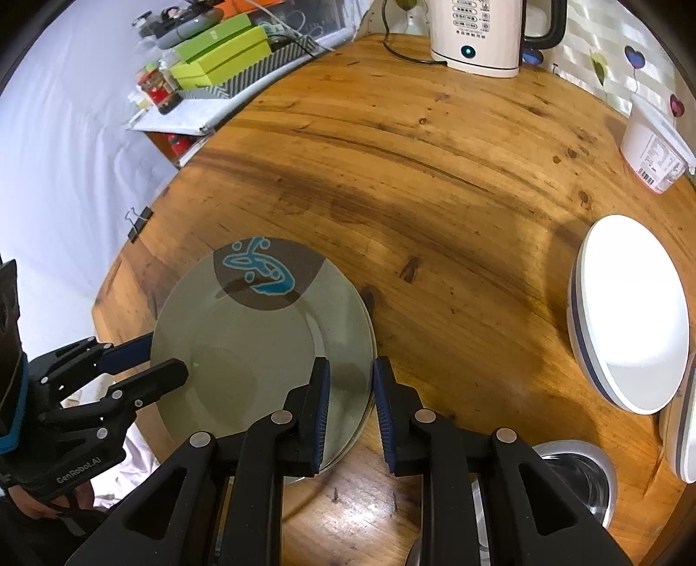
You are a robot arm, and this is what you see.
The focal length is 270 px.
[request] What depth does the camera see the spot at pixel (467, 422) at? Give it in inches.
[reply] 5.2 inches
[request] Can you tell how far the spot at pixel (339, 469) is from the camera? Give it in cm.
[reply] 13.8 centimeters
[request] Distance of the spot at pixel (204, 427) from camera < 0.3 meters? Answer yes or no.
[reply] yes
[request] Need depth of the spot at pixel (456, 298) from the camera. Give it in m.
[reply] 0.159 meters
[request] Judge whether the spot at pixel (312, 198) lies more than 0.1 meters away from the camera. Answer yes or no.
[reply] yes
